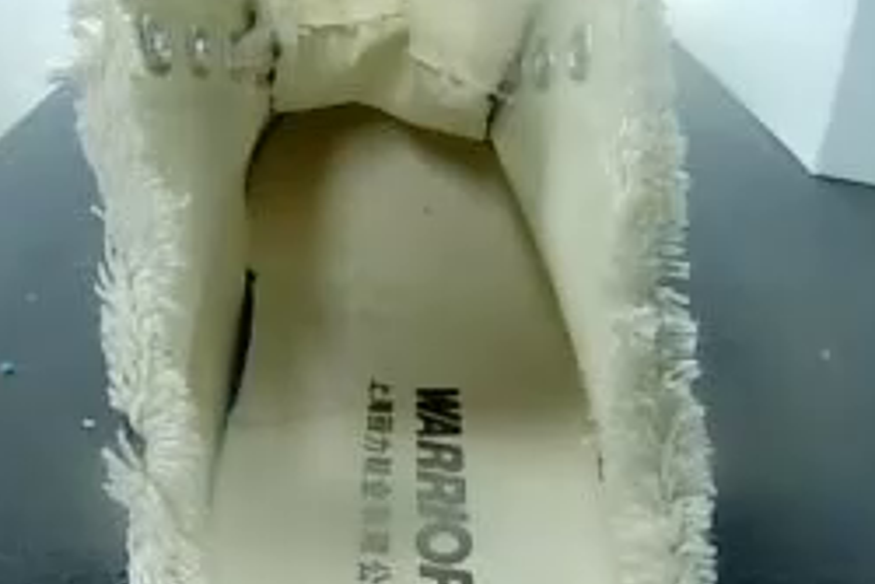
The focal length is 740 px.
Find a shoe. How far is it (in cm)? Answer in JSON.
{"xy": [414, 466], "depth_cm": 12.6}
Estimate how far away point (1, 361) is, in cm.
17.7
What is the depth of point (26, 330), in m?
0.187
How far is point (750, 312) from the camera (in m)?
0.209
